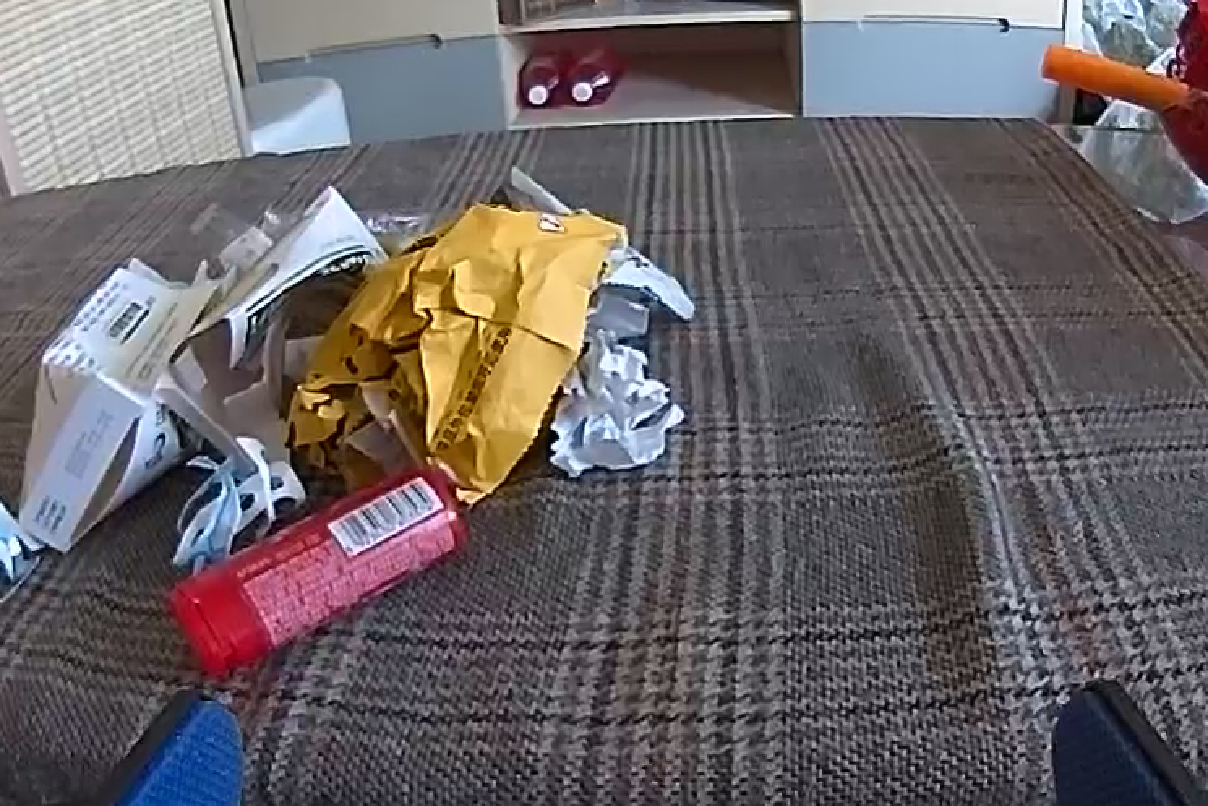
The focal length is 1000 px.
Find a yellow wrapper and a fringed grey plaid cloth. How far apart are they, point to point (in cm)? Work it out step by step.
Yellow wrapper: at (458, 333), depth ≈ 29.8 cm
Fringed grey plaid cloth: at (709, 735), depth ≈ 24.6 cm
Difference across the image ≈ 12.9 cm
Depth difference = 29.8 - 24.6 = 5.2 cm
Distance = √(difference across the image² + depth difference²) = √(12.9² + 5.2²) = 13.9 cm
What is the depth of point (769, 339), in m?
0.407
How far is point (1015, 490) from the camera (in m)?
0.318
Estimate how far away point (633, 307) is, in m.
0.403
